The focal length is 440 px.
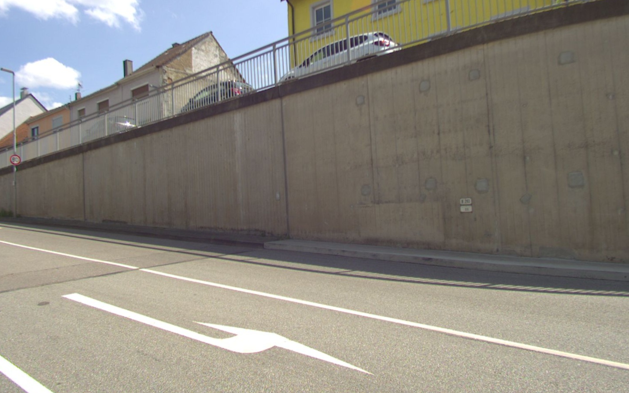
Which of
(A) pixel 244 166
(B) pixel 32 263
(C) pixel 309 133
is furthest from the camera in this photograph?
(A) pixel 244 166

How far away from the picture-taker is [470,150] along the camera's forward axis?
941cm

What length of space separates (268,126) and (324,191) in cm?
262

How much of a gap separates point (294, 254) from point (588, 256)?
562 centimetres

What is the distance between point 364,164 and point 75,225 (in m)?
13.9

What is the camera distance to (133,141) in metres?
16.7

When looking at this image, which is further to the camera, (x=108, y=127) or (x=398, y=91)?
(x=108, y=127)

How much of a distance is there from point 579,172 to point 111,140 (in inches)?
630

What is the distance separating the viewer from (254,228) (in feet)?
42.1

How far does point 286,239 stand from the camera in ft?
39.2

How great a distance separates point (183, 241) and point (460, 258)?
26.0ft

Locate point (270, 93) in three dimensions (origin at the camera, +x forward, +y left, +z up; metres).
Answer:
(12.35, 1.26, 2.84)

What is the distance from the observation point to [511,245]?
9001 millimetres

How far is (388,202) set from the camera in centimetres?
1044

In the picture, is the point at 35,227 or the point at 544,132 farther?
the point at 35,227

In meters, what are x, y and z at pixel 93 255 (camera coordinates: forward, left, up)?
(10.25, 5.39, -1.39)

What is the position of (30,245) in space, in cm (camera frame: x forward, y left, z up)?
(1227, 839, -142)

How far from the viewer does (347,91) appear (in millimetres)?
11037

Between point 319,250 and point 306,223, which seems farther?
point 306,223

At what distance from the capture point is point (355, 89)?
10.9 meters

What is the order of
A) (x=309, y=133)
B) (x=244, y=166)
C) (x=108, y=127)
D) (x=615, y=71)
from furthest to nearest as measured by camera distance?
(x=108, y=127)
(x=244, y=166)
(x=309, y=133)
(x=615, y=71)

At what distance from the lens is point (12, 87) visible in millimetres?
23592

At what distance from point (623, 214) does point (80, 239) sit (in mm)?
14206
